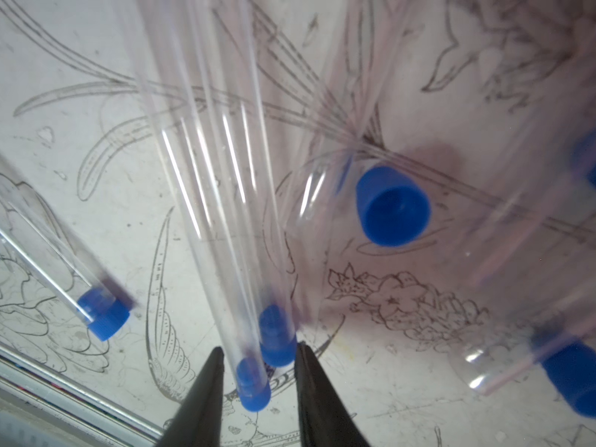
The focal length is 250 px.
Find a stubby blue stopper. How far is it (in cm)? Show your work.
Pixel: (278, 345)
Edges: (260, 336), (295, 334)
Apparent size = sqrt((295 - 260)**2 + (336 - 334)**2) = 35 px
Actual size ~ 1.4 cm
Depth = focal length * actual size / apparent size = 250 * 1.4 / 35 = 10.0 cm
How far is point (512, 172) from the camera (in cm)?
6.9
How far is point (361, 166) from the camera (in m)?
0.075
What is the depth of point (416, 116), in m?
0.067
